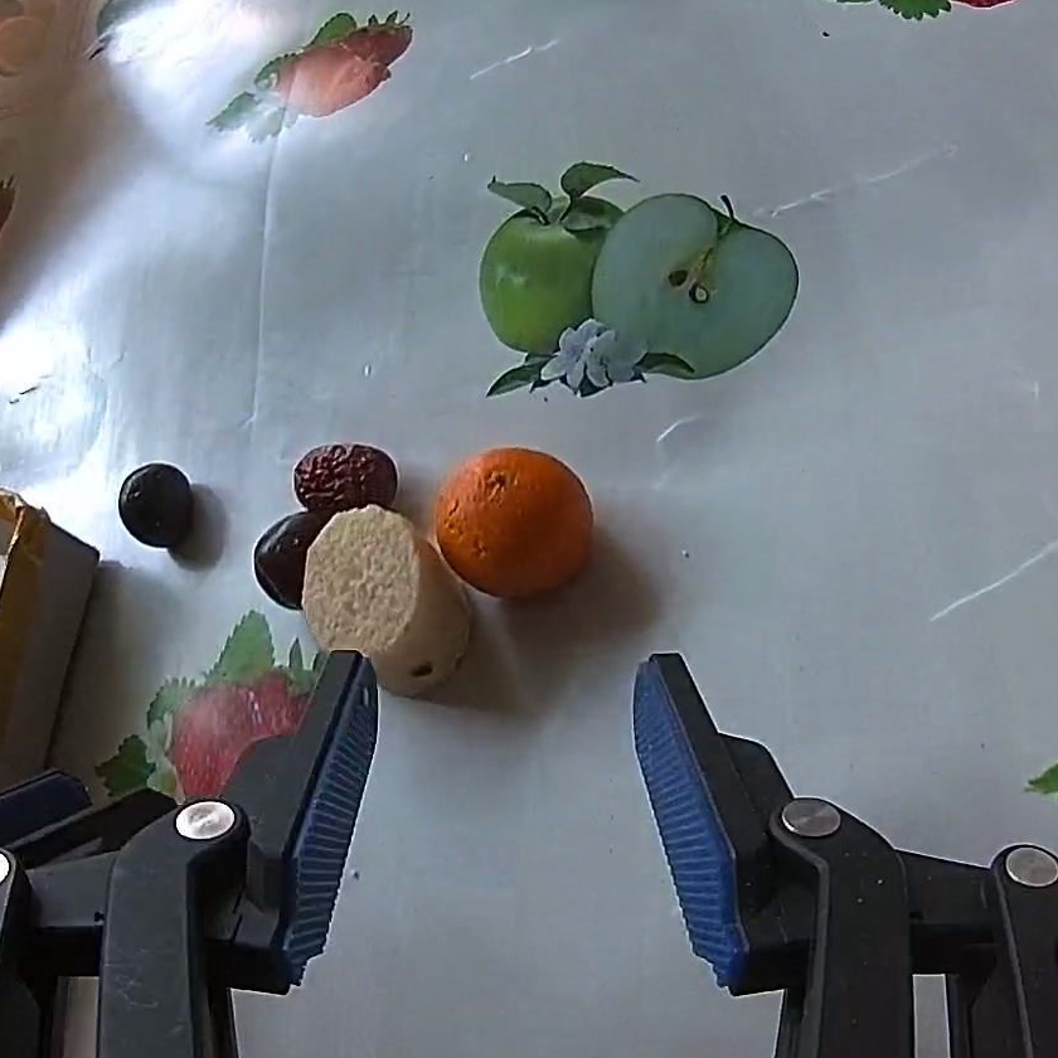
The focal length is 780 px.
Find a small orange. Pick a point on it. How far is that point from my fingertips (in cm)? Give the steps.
Where the fingertips would meet: at (502, 685), depth ≈ 12.9 cm
Small orange: at (515, 518), depth ≈ 16.8 cm
Ahead = object depth - fingertip depth = 16.8 - 12.9 = 3.9 cm
Right of the fingertips ≈ 0.3 cm
Down from the fingertips ≈ -2.6 cm
Distance = sqrt(ahead^2 + right^2 + down^2) = sqrt(3.9^2 + 0.3^2 + (-2.6)^2) = 4.7 cm
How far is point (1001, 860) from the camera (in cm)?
6.5
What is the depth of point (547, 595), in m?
0.18
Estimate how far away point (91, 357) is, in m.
0.29
